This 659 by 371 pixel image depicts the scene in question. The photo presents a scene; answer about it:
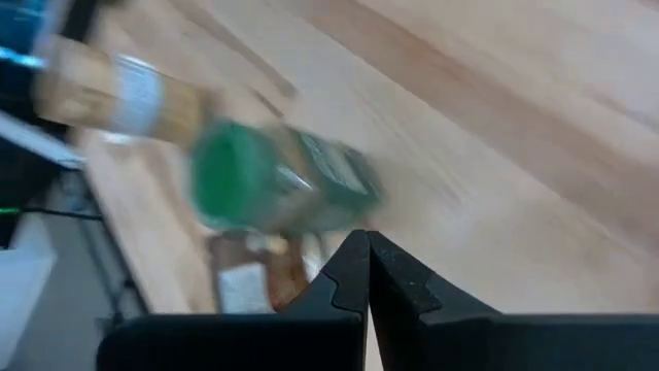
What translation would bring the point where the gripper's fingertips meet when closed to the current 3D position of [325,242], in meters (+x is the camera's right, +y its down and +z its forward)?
(-0.018, 0.021, 0.124)

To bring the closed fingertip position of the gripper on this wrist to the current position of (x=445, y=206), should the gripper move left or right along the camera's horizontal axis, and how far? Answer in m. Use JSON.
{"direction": "right", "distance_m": 0.052}

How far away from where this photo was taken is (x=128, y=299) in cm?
36.0

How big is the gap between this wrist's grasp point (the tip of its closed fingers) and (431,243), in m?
0.097

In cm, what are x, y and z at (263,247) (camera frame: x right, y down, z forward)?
(-5.7, 4.8, 26.3)

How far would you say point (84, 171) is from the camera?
456 mm

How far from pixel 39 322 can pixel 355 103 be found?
120.66 inches

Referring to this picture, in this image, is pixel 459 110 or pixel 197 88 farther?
pixel 197 88

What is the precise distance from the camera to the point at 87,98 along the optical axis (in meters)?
0.247

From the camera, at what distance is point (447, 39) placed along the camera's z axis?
19.7 centimetres

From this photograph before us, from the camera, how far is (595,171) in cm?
15.5

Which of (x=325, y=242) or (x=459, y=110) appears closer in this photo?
(x=459, y=110)

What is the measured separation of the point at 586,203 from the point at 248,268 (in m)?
0.227

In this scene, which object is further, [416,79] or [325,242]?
[325,242]

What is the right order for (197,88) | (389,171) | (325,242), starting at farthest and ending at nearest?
(197,88) → (325,242) → (389,171)

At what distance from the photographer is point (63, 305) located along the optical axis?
2.113 meters

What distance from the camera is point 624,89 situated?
0.497 ft

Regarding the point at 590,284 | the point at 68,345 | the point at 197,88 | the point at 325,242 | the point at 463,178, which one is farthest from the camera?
the point at 68,345

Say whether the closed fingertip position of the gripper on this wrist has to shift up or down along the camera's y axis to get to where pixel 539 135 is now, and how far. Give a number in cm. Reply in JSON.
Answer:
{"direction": "up", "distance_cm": 4.4}

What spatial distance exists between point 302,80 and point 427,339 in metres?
0.231

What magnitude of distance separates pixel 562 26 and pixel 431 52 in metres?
0.066

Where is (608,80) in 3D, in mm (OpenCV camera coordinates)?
(128, -50, 155)

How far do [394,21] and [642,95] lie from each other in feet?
0.451

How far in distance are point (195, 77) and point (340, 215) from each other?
9.28 inches

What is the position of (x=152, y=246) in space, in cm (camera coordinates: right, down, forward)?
(-19.4, 6.4, 35.0)

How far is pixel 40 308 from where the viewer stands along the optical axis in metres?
2.286

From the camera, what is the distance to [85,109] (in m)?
0.253
